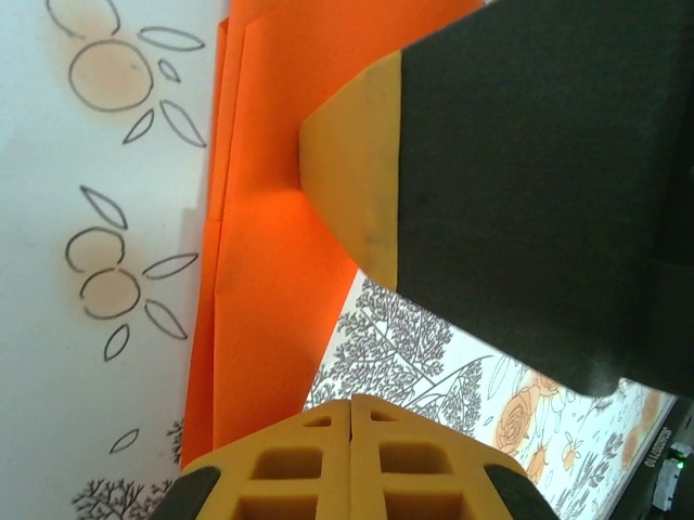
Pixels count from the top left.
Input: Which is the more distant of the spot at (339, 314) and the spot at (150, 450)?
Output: spot at (339, 314)
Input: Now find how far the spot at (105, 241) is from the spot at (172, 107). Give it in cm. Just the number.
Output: 2.7
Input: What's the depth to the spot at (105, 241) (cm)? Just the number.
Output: 7.3
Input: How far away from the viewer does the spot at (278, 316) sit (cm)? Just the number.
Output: 9.6
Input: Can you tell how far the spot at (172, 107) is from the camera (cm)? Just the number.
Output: 7.7
